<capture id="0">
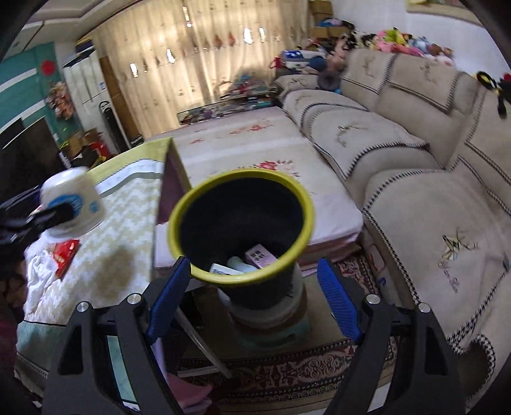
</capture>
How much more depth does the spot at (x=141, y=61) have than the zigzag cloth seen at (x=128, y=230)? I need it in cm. Approx. 151cm.
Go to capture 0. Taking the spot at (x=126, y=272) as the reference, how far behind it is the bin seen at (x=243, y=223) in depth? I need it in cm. Approx. 24cm.
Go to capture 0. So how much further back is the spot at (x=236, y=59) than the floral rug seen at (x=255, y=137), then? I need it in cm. Approx. 49cm.
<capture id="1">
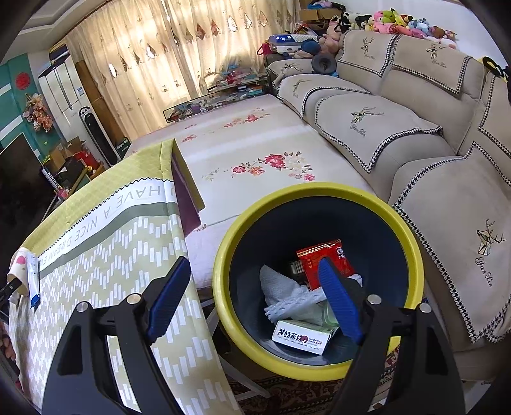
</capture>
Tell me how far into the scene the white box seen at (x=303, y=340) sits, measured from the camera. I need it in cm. Approx. 19cm.
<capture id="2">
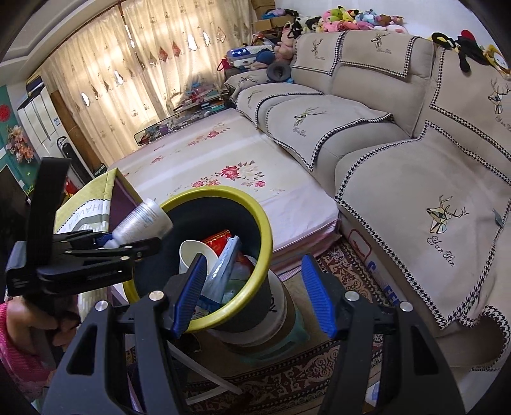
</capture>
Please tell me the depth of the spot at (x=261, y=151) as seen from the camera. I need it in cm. Approx. 126cm.
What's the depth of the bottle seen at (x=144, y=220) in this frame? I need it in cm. Approx. 19cm.
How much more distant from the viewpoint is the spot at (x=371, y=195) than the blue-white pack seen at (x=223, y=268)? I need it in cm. Approx. 24cm.
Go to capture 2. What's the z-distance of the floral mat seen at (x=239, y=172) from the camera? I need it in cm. Approx. 114cm.
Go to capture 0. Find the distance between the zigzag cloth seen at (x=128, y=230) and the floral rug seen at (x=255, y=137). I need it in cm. Approx. 147cm.
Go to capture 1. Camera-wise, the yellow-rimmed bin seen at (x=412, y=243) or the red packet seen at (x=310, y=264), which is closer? The yellow-rimmed bin.
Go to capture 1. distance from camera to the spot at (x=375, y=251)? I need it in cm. Approx. 22cm.
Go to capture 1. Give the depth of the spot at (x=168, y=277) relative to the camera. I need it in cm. Approx. 9cm.
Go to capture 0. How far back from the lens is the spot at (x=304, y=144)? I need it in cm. Approx. 136cm.
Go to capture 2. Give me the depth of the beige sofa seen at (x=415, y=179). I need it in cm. Approx. 45cm.
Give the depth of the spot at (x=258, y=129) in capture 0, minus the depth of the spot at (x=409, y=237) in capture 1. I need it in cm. 152cm.
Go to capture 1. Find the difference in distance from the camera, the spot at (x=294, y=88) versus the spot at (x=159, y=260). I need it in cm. Approx. 111cm.
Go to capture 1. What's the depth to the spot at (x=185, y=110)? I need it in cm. Approx. 202cm.
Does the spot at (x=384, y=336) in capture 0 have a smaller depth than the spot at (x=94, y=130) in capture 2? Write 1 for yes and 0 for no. 1
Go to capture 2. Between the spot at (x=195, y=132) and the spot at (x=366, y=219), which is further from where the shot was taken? The spot at (x=195, y=132).
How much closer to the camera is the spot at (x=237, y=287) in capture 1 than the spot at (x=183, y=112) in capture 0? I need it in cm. 212cm.
